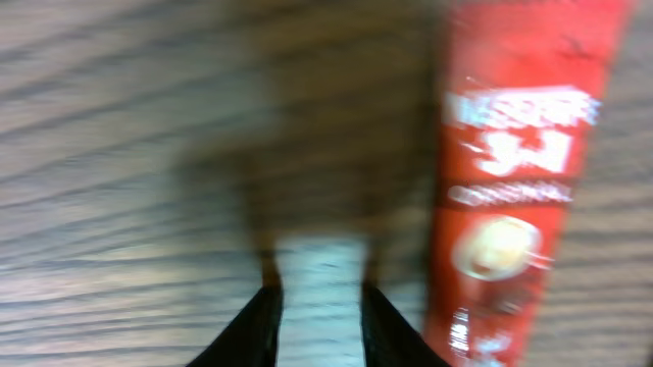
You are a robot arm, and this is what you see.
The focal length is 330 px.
In the actual world, the point at (539, 238) is how far from the red coffee sachet at (520, 174)?

18 mm

100 mm: is the point at (555, 199) farther than that from the camera?

no

Answer this for the image: the point at (629, 92) closer to the camera than the point at (147, 291)?

yes

how far away is the red coffee sachet at (520, 174) from the camera in this shot

70 mm

What's the depth to the point at (173, 198)?

80 mm

how far away is the point at (555, 199) from the point at (173, 198)

88 mm

